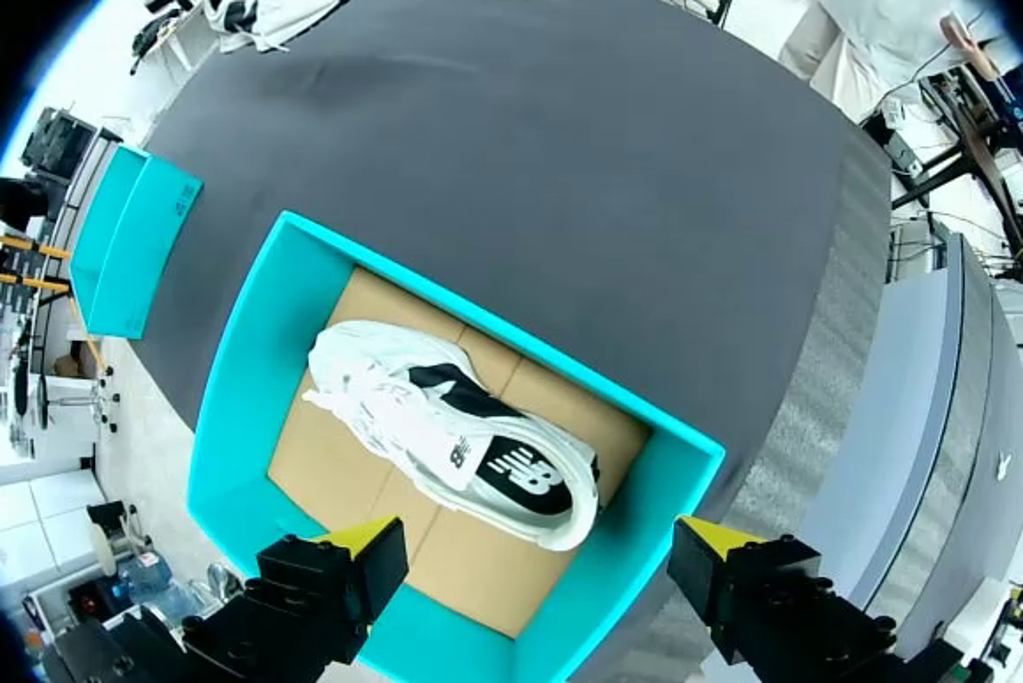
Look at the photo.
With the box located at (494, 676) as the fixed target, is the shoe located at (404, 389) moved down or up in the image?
down

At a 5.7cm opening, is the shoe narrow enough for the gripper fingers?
no

